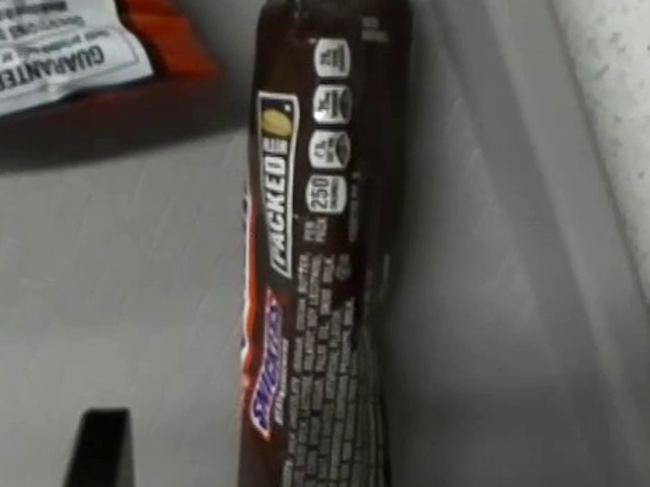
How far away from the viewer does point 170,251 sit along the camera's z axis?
234 millimetres

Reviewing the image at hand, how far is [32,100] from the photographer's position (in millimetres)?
187

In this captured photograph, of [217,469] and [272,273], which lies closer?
[272,273]

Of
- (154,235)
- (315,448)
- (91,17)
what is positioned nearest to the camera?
(91,17)

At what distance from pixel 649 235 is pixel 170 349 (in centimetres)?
11.1

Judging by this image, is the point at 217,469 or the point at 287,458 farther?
the point at 217,469

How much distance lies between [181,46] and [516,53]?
0.220ft

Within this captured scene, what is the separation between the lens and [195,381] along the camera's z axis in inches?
9.45

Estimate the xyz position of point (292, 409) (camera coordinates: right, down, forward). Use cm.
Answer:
(-0.7, 3.5, 21.1)

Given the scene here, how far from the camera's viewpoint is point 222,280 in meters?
0.23

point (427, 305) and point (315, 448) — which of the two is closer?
point (315, 448)

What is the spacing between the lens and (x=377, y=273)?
212 millimetres

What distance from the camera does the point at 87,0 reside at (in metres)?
0.19

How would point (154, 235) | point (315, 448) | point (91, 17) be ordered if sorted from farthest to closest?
point (154, 235), point (315, 448), point (91, 17)

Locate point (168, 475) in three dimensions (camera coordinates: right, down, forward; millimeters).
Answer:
(-38, 57, 245)

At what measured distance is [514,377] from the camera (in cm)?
24.1

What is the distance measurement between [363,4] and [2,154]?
88 mm

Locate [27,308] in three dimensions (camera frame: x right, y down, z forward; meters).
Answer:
(-0.071, 0.015, 0.236)

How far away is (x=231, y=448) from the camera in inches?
9.59

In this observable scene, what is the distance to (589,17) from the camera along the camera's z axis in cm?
22.8

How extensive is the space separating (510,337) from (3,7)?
0.13 meters

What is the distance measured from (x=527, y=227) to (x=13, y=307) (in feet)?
0.39

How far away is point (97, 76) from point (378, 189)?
0.06m
